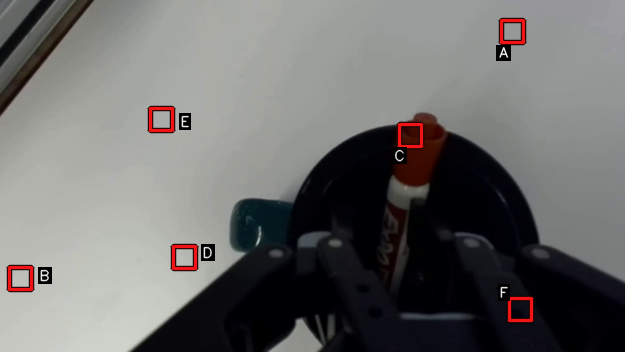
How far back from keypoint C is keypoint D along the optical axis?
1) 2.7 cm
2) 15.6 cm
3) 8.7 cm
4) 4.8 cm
3) 8.7 cm
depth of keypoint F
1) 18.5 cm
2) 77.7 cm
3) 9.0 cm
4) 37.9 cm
3) 9.0 cm
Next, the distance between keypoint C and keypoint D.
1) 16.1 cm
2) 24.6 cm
1) 16.1 cm
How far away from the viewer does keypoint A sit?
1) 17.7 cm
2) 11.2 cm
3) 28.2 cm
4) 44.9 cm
3) 28.2 cm
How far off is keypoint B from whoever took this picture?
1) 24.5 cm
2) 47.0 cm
1) 24.5 cm
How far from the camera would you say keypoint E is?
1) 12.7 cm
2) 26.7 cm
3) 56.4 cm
2) 26.7 cm
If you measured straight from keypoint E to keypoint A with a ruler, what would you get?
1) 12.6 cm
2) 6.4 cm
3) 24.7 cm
3) 24.7 cm
